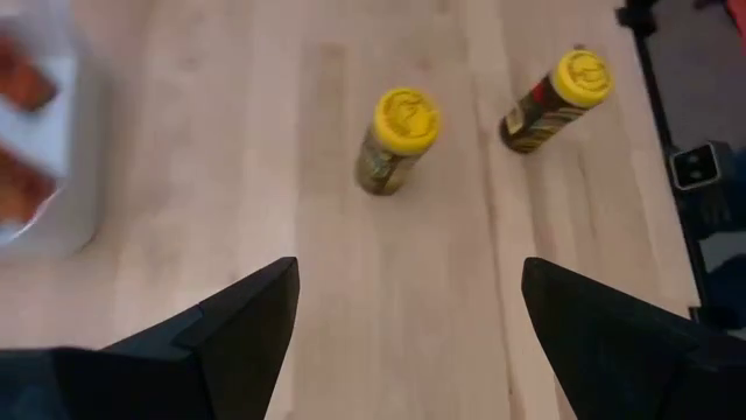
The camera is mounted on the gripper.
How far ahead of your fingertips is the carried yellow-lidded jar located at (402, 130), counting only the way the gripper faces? Something like 17.1 centimetres.
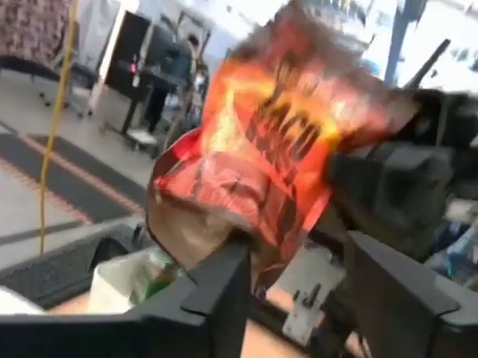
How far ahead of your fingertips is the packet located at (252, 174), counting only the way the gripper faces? Something like 1.6 centimetres.
